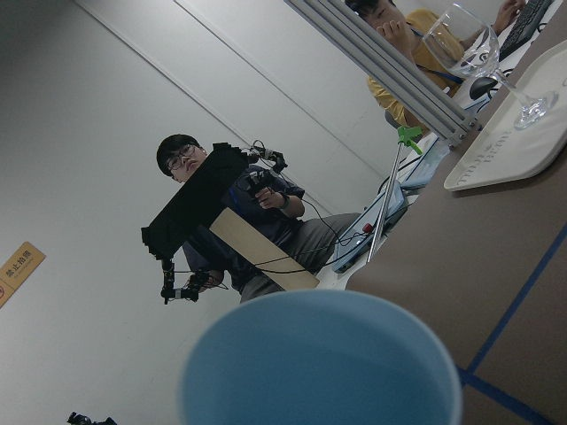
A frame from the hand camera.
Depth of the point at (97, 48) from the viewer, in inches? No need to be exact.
100in
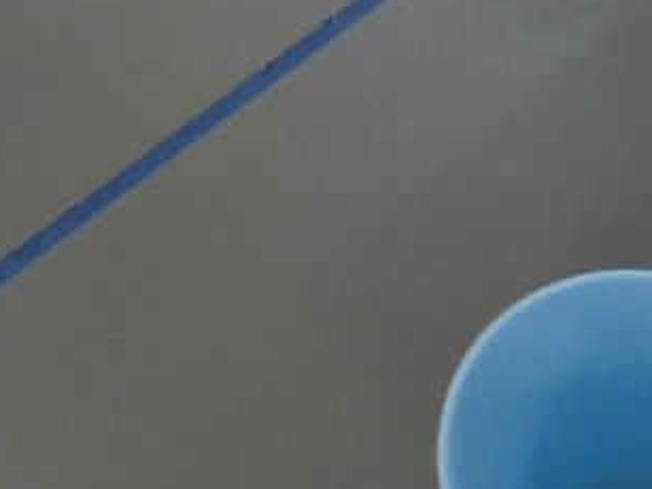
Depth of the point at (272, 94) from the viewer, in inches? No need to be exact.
14in
